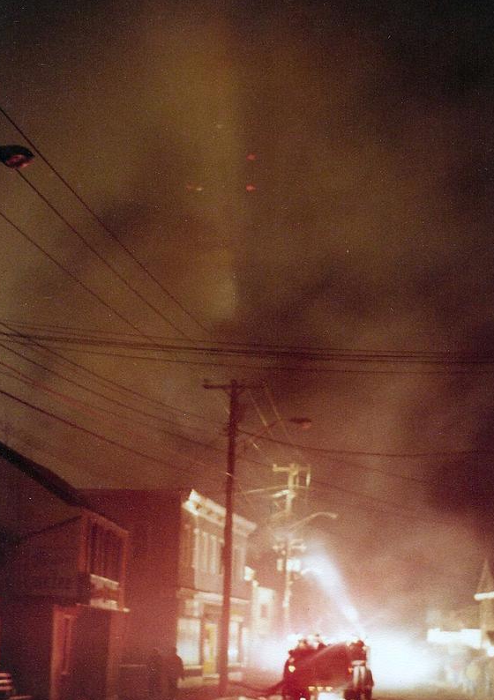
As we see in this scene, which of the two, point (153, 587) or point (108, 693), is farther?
point (153, 587)

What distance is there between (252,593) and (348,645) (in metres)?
30.9

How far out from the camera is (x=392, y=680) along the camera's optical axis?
54914 mm

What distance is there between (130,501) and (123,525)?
5369 mm

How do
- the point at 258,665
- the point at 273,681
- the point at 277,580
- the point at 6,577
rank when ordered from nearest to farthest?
the point at 6,577 → the point at 273,681 → the point at 258,665 → the point at 277,580

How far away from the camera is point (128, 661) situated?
4367cm

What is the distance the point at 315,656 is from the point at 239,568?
81.2 feet

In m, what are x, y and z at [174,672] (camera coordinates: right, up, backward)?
(-2.62, -11.63, -34.31)

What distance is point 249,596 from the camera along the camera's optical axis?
5606 cm

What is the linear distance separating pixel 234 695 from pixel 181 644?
12.1 metres

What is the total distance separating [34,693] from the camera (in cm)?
2734

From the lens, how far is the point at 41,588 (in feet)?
97.5

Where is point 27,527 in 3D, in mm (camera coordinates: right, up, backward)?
(-6901, -5603, -30131)

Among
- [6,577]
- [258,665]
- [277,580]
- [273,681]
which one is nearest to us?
[6,577]

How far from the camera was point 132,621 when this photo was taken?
4427 cm

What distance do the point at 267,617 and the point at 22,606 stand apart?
129ft

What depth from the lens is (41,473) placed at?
3111 cm

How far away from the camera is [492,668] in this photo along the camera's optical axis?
141 ft

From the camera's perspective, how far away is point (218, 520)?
50788 millimetres

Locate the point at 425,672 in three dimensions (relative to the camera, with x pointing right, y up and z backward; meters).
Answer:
(11.54, -20.84, -61.28)

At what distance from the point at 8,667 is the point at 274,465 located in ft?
66.7

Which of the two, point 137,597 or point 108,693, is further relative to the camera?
point 137,597
